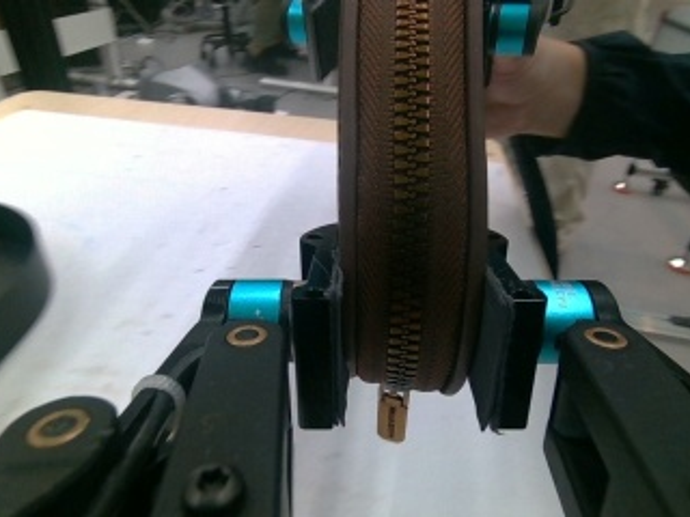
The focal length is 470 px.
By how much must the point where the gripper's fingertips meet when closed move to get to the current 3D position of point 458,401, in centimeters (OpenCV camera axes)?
(4.2, 6.2, 11.3)

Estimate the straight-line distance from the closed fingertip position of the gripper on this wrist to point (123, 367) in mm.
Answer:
175

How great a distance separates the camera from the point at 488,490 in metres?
0.191

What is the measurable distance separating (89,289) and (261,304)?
0.745ft

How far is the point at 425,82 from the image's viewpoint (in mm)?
88

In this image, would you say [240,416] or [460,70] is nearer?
[240,416]

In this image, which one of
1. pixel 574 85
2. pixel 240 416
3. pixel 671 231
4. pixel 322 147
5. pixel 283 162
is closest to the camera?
pixel 240 416

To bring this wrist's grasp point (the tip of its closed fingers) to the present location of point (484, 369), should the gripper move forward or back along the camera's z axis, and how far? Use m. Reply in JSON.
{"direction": "back", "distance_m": 0.023}

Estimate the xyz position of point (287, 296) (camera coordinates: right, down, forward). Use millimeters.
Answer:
(-11, 7, 92)

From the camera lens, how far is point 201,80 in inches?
81.23

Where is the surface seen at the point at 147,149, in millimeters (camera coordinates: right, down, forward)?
(-181, -100, 433)

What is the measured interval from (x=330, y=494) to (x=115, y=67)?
2578mm

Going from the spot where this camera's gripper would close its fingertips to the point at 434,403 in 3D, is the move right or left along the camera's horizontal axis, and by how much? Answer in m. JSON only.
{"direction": "right", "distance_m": 0.030}

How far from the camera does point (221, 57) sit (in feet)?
9.601

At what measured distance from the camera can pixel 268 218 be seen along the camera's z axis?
0.350 m

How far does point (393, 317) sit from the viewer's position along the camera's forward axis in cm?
9.4

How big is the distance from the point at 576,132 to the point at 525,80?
5.8cm

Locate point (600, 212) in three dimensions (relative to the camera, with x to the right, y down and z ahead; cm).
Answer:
(114.7, -20.8, 206.0)

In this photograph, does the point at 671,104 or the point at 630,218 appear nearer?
the point at 671,104

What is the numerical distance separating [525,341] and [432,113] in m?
0.045

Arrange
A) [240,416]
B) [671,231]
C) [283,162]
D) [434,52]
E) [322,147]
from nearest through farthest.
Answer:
[240,416], [434,52], [283,162], [322,147], [671,231]

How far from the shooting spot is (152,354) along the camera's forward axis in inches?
9.40

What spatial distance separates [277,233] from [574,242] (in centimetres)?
178.4

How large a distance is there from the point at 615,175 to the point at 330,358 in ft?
8.996

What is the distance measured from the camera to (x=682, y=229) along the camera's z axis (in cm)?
197.2

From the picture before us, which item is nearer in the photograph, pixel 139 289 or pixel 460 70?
pixel 460 70

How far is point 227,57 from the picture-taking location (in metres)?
2.942
